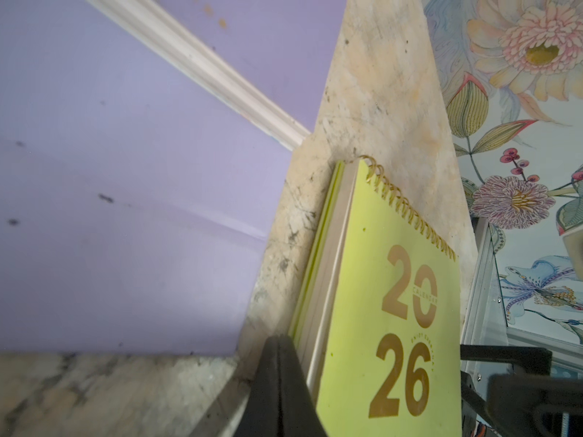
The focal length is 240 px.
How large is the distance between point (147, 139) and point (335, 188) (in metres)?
0.081

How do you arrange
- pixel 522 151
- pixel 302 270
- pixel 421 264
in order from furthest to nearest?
pixel 522 151 → pixel 421 264 → pixel 302 270

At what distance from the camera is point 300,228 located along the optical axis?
0.109 meters

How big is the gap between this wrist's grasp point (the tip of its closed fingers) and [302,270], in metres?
0.032

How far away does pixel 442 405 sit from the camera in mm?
168

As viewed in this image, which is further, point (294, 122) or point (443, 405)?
point (443, 405)

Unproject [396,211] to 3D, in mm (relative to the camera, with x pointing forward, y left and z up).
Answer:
(140, -58, 4)

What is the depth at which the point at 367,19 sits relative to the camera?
0.478ft

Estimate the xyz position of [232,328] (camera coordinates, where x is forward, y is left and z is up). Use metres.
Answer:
(0.083, 0.020, -0.035)

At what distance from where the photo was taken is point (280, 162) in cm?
9.4

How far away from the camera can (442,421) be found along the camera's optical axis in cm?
16.6

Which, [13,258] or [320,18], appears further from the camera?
[320,18]

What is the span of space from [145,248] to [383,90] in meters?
0.162

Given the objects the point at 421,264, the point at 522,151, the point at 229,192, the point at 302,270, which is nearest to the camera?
the point at 229,192

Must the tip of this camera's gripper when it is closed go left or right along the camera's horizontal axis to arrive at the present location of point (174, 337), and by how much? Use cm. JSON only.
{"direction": "left", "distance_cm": 3.0}

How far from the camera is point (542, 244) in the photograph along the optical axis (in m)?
0.371

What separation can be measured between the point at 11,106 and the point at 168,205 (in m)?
0.035

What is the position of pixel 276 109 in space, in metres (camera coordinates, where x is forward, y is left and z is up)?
(0.082, 0.006, 0.035)

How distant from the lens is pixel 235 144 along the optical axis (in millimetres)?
80

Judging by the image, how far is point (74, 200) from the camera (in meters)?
0.053

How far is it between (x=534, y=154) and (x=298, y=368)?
1.252 ft

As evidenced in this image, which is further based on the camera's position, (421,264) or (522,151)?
(522,151)

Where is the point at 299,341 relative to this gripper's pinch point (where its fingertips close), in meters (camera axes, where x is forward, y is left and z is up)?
(0.003, -0.007, 0.003)

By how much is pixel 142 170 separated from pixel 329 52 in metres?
0.083

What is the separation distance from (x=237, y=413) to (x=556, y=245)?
18.83 inches

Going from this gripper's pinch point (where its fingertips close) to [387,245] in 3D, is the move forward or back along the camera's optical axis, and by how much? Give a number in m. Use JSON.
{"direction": "forward", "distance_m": 0.034}

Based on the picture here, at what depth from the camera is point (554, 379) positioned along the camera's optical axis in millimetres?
100
